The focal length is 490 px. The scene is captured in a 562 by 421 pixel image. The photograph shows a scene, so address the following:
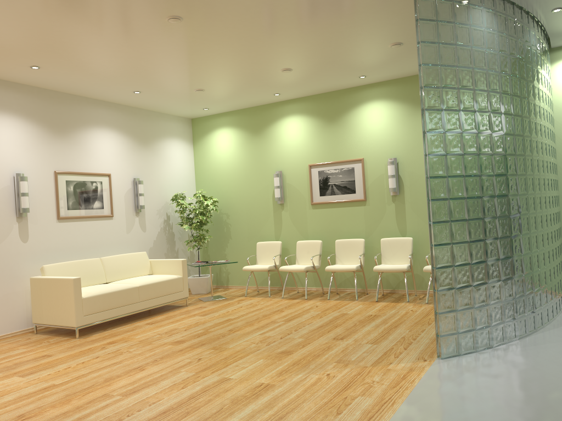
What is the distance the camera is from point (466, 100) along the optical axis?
4457 mm

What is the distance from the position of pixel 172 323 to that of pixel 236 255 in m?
2.85

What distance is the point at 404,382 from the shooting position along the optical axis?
3.77m

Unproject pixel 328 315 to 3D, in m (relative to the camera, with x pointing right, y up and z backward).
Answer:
(0.62, -1.37, -6.34)

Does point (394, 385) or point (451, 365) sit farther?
point (451, 365)

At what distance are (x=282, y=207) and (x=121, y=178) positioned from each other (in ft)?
9.11

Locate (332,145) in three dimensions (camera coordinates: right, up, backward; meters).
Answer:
(0.87, 1.09, -8.15)

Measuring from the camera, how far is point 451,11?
4414 millimetres

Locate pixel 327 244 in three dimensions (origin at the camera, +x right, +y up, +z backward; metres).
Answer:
(0.79, -0.57, -8.24)

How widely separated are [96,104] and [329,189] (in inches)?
157

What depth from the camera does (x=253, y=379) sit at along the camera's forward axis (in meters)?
4.05

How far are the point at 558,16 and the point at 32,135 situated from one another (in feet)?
22.0

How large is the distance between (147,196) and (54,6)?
443cm

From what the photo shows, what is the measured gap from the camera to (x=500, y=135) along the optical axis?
4.68 meters

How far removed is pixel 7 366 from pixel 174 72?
4018 mm

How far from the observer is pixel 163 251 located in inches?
344

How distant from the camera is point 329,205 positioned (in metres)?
8.21

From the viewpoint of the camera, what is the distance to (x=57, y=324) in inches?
240

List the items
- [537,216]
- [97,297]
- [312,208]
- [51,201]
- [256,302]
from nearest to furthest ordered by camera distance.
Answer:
[537,216] → [97,297] → [51,201] → [256,302] → [312,208]

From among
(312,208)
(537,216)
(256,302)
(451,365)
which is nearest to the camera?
(451,365)

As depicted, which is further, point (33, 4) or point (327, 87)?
point (327, 87)

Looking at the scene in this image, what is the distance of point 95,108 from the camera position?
7635 mm

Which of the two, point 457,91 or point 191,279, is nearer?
point 457,91
